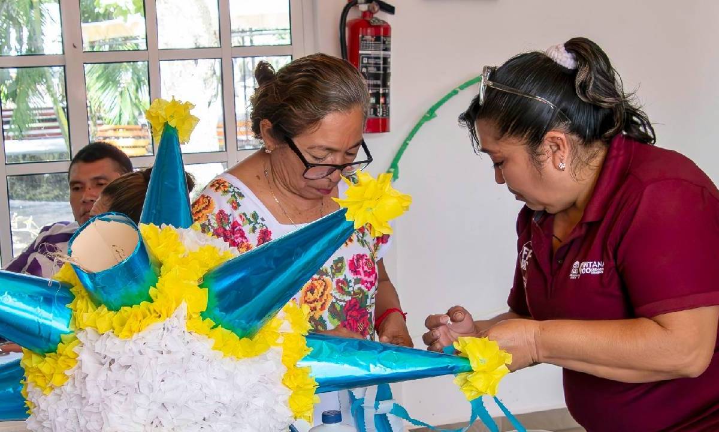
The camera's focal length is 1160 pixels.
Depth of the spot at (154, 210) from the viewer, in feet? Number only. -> 5.4
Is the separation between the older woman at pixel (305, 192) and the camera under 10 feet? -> yes
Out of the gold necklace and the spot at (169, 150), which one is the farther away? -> gold necklace
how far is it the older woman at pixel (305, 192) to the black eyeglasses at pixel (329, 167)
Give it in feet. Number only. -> 0.3
